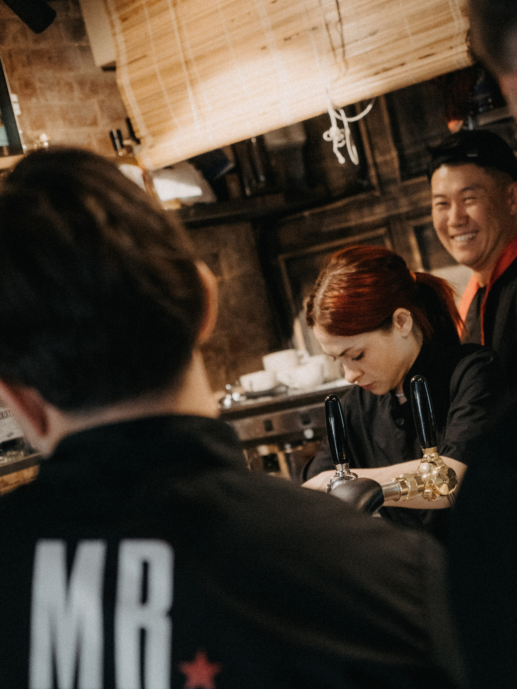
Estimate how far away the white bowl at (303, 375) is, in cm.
322.0
